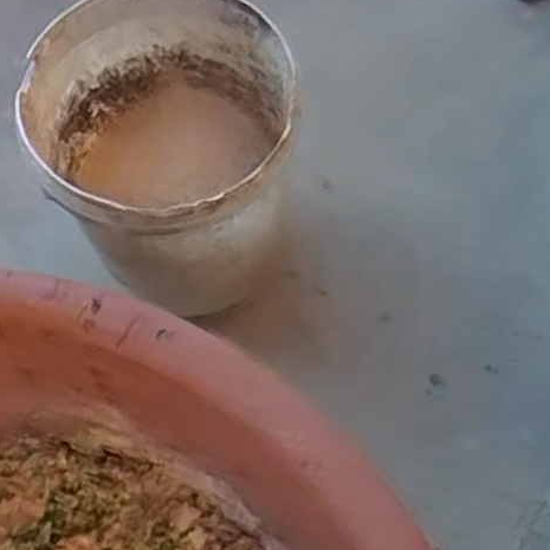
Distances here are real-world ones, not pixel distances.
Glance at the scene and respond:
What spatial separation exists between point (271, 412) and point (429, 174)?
85.5 centimetres

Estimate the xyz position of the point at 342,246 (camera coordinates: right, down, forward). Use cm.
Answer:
(9.4, -4.0, 109.6)

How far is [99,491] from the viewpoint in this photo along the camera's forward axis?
50.5 cm

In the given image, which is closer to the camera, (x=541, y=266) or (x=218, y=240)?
(x=218, y=240)

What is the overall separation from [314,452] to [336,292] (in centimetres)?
73.7

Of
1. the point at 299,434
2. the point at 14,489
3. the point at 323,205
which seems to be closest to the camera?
the point at 299,434

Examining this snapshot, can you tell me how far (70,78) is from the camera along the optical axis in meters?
0.900

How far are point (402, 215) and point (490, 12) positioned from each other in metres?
0.358

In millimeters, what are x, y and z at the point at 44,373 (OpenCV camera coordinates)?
(-124, 53, 409)

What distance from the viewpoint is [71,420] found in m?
0.478

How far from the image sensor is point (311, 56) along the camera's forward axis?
121.7 centimetres

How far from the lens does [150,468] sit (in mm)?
502

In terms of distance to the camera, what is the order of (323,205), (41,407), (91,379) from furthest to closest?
(323,205)
(41,407)
(91,379)

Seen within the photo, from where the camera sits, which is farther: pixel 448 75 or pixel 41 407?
pixel 448 75

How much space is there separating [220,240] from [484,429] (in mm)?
410

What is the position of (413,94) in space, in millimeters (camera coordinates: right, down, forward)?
(204, -268, 1156)

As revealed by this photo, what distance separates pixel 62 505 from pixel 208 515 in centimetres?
9.8

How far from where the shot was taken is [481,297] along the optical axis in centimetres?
106.0

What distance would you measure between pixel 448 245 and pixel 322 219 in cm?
18.0

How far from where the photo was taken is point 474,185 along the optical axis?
3.697 feet

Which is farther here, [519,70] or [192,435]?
[519,70]

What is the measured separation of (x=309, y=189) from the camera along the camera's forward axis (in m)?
1.128

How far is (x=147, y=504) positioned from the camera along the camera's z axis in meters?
0.499
